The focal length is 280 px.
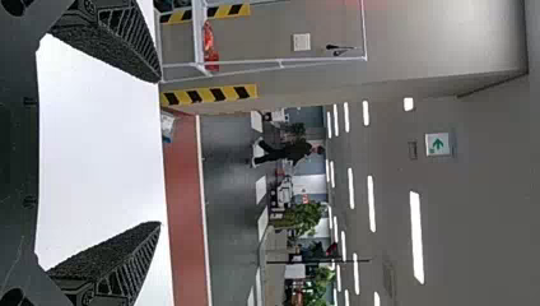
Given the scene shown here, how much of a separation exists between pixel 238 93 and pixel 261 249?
539.8cm

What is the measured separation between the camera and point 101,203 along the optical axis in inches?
15.37

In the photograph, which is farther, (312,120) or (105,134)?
(312,120)

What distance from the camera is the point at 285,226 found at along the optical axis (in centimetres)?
887.6

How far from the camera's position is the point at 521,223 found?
2.037 meters

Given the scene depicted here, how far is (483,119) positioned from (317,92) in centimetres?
151.3

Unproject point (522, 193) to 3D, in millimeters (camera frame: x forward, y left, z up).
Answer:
(2009, -1859, -304)

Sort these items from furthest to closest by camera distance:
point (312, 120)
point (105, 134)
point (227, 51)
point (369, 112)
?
point (312, 120) → point (369, 112) → point (227, 51) → point (105, 134)

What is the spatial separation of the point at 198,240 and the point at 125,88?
2.700 m

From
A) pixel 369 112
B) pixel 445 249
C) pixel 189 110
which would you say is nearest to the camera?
pixel 189 110

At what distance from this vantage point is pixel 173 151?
2.461 meters

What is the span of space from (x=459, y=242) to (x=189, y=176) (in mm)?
2892

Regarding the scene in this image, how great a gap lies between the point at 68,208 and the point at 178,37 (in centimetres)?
210.8

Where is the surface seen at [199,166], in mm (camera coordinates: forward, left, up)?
(3092, 792, -163)

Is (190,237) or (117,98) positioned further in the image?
(190,237)

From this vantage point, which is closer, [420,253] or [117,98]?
[117,98]

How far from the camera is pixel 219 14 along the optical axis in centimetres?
210.4

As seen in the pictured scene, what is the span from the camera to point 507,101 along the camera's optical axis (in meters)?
2.084

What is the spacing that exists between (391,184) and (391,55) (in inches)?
136.50

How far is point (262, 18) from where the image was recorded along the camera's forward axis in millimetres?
2074

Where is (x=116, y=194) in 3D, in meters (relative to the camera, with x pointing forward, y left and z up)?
(0.423, 0.237, -0.066)

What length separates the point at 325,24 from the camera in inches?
79.56

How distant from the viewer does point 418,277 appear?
3858mm
